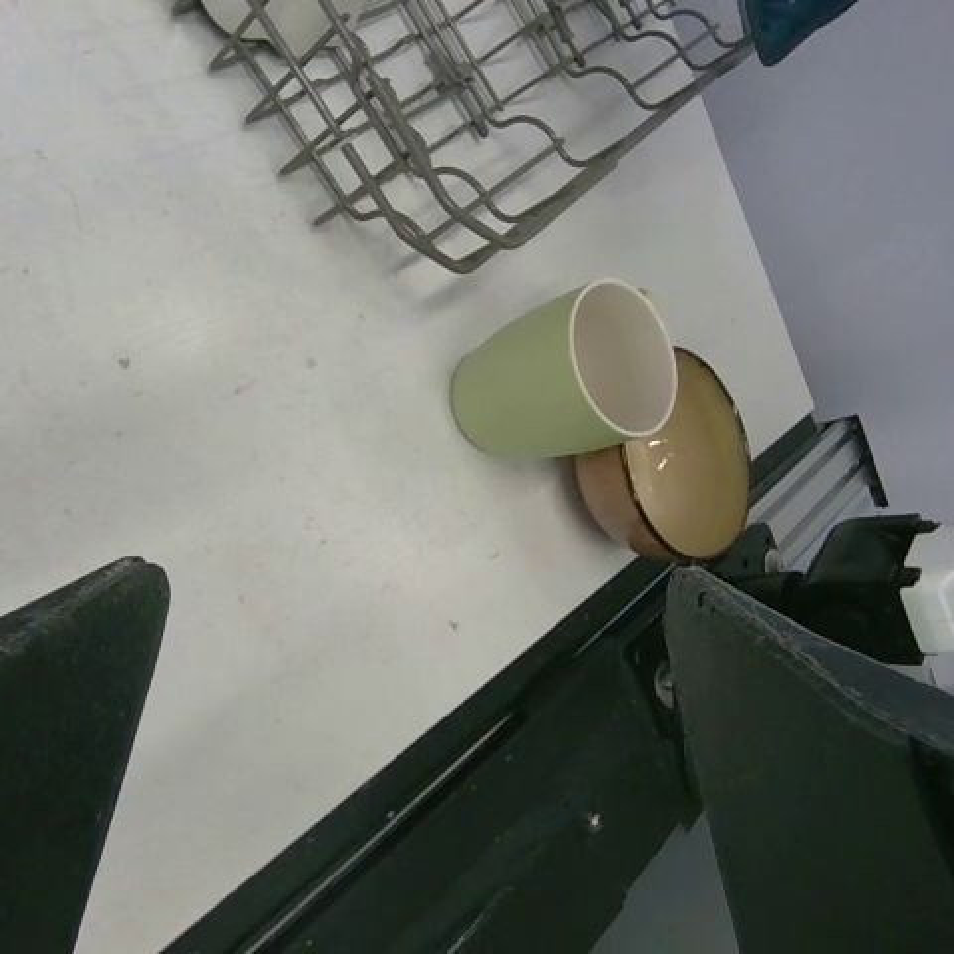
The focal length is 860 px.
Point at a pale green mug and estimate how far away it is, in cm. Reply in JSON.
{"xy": [565, 386], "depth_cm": 40.8}
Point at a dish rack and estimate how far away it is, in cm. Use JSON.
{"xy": [466, 108], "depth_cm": 52.5}
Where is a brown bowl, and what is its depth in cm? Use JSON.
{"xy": [664, 485], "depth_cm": 55.9}
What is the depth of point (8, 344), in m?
0.34
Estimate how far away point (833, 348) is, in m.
0.78
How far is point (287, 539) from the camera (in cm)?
40.5
